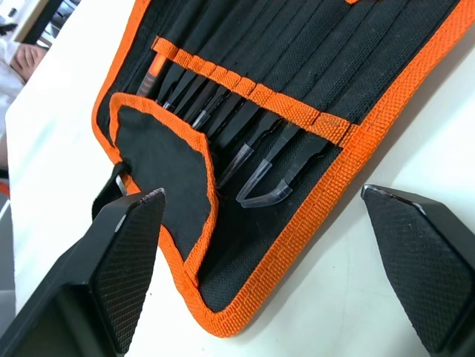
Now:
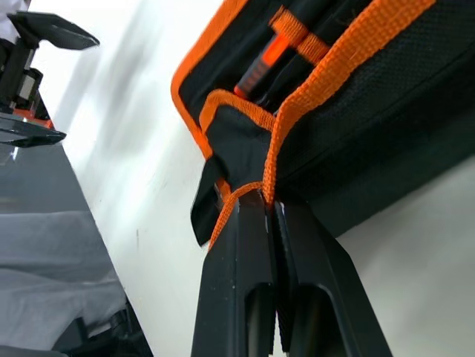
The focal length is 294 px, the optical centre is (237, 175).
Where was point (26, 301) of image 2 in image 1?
out of view
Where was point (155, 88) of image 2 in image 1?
hidden
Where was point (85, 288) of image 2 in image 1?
out of view
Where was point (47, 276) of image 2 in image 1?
out of view
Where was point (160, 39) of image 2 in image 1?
hidden
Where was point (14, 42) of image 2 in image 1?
out of view
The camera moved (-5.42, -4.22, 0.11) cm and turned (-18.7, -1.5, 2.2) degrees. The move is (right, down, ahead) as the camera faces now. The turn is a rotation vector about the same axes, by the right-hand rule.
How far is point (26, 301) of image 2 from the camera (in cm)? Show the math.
Match in image 1: out of view, so can't triangulate
Depth: about 69.8 cm
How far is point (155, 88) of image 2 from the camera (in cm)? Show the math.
Match in image 1: hidden, so can't triangulate
Depth: about 26.0 cm
